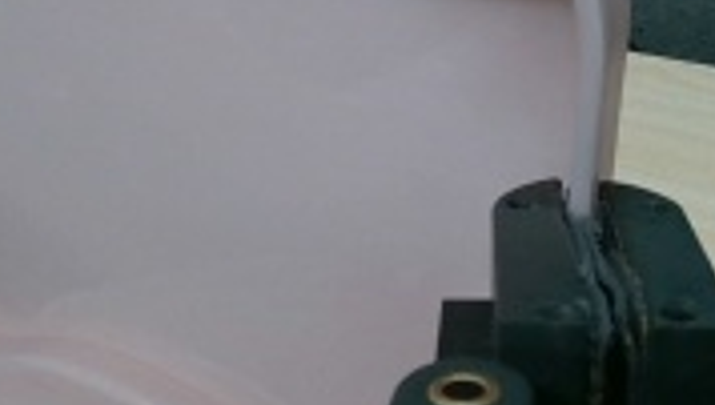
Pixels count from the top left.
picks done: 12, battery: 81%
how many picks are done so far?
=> 12 picks are done so far.
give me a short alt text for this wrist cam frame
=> Dark gripper holding the edge of a pale pinkish object
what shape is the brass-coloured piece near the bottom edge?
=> It's a round ring with a dark hole in the middle.
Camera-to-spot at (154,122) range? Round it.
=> I'd say 19 centimetres.
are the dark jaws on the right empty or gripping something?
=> gripping something
